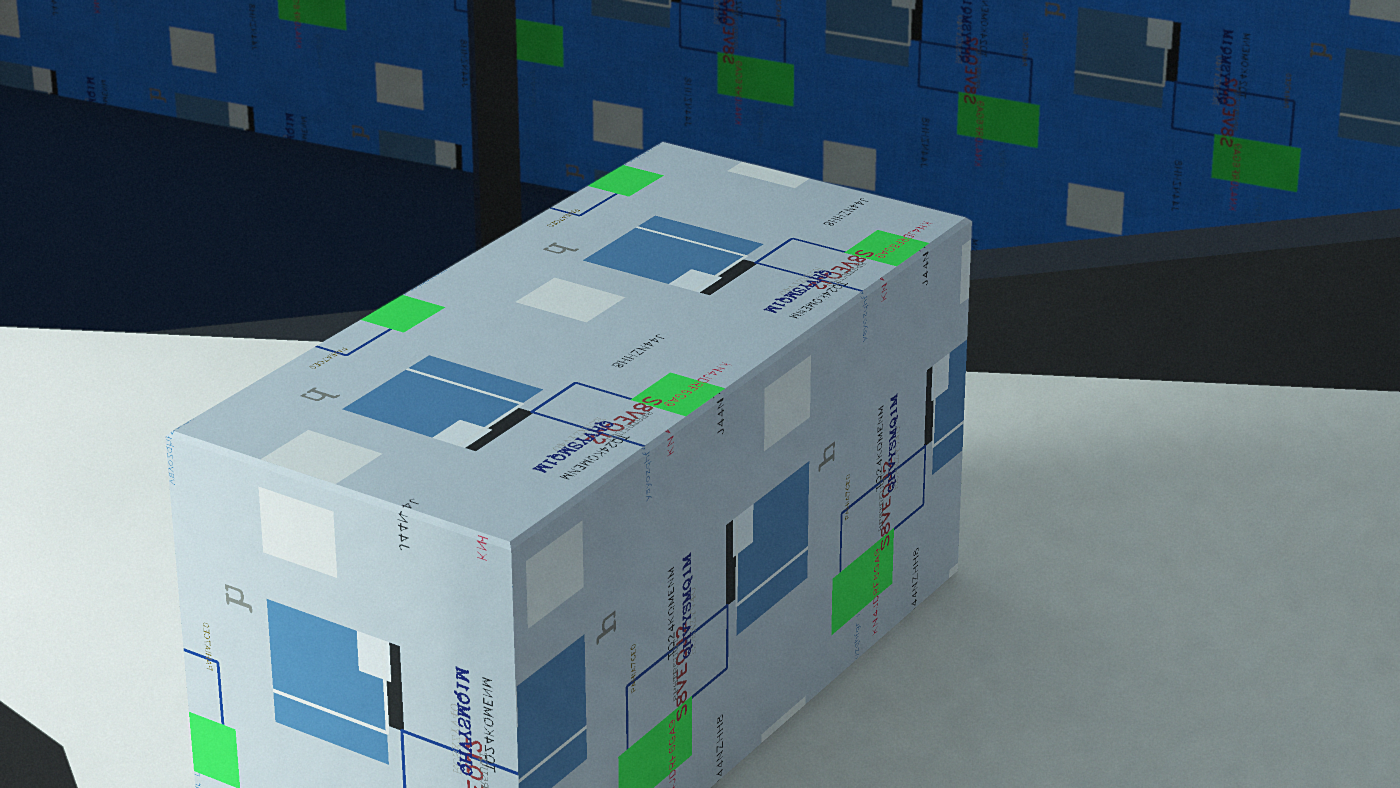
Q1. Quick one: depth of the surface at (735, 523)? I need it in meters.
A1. 0.50 m

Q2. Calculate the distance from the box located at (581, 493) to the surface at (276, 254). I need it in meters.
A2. 3.21 m

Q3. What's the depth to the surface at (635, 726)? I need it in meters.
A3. 0.49 m

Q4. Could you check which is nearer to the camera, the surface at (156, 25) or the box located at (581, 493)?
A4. The box located at (581, 493)

